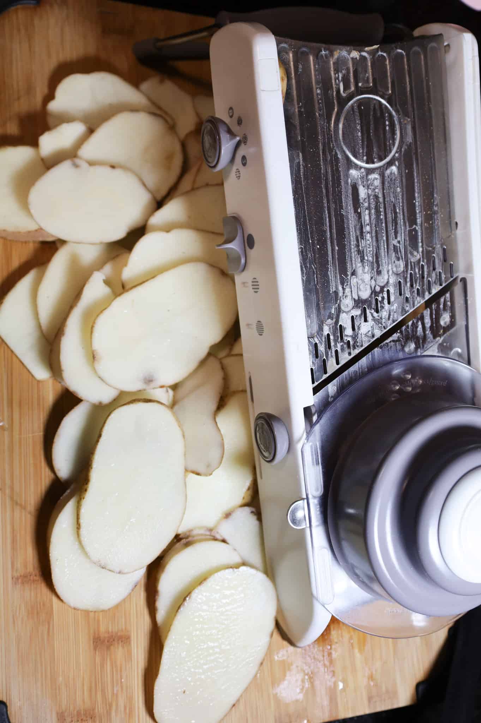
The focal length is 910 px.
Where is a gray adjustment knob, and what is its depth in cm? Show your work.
Pixel: (233, 244)
Endpoints: (230, 216), (237, 273)
Apparent size = √((237 - 230)² + (273 - 216)²) = 57 px
Physical size ≈ 3.1 cm
Distance from the camera = focal length × physical size / apparent size = 910 × 3.1 / 57 = 49.5 cm
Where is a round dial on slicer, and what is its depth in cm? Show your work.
Pixel: (218, 143)
Endpoints: (214, 115), (220, 170)
Apparent size = √((220 - 214)² + (170 - 115)²) = 55 px
Physical size ≈ 3.0 cm
Distance from the camera = focal length × physical size / apparent size = 910 × 3.0 / 55 = 49.6 cm
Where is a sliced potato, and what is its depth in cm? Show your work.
Pixel: (133, 487)
Endpoints: (115, 571), (151, 400)
Apparent size = √((151 - 115)² + (571 - 400)²) = 175 px
Physical size ≈ 10.1 cm
Distance from the camera = focal length × physical size / apparent size = 910 × 10.1 / 175 = 52.5 cm
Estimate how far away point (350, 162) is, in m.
0.506
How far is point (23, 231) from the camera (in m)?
0.553
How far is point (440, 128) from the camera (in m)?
0.535
